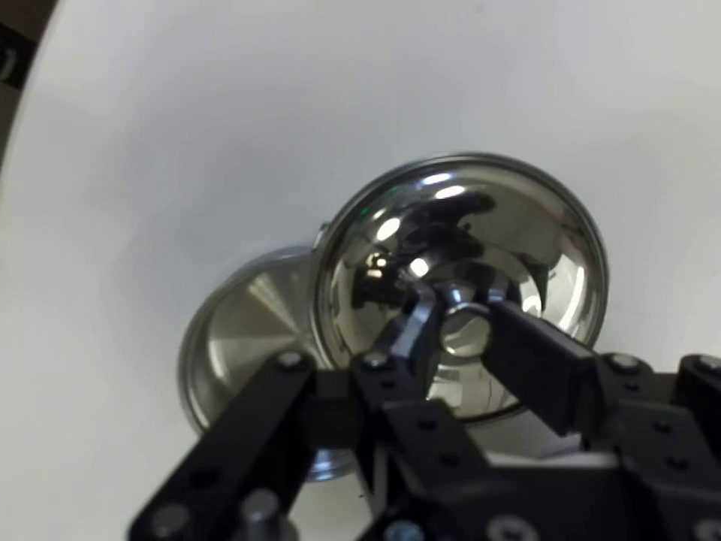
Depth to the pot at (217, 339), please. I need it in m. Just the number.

0.24

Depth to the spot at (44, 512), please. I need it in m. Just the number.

0.27

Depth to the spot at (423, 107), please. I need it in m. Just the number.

0.24

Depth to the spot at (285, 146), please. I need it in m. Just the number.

0.24

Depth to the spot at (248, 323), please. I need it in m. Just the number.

0.25

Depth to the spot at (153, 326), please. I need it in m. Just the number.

0.25

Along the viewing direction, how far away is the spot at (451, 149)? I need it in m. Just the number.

0.25

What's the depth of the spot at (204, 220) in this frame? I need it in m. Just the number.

0.24

